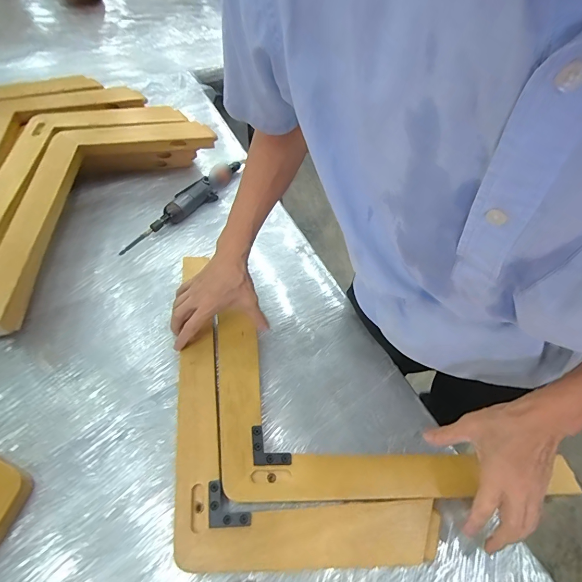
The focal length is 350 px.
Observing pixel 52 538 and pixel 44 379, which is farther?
pixel 44 379

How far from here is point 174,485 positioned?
45.0cm

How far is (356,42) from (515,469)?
1.390 feet

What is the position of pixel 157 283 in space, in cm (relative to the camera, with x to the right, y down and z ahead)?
(-23.8, -1.3, 62.9)

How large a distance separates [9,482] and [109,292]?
0.964ft

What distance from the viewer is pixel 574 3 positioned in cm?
13.6

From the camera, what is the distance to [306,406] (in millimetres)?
522

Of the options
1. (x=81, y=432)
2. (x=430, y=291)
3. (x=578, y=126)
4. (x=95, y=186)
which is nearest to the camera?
(x=578, y=126)

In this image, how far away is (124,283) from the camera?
0.628 metres

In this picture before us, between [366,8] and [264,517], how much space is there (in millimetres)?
483

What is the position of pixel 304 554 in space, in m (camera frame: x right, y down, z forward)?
(0.015, 0.291, 0.395)

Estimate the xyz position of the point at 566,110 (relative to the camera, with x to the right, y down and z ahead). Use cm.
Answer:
(12.3, -8.1, 15.9)

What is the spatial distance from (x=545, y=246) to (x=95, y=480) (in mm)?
543

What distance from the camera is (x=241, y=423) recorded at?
47.4 cm

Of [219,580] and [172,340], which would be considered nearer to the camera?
[219,580]

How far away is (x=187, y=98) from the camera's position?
3.216 feet

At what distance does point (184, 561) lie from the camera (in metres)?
0.393

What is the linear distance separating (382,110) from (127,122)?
68.9 centimetres

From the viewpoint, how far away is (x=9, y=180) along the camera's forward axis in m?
0.625

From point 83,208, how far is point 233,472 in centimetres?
60.6

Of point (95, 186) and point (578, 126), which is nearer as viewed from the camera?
point (578, 126)

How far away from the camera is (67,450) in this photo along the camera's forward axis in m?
0.472

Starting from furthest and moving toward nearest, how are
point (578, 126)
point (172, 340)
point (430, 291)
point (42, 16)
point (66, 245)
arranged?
point (42, 16) → point (66, 245) → point (172, 340) → point (430, 291) → point (578, 126)
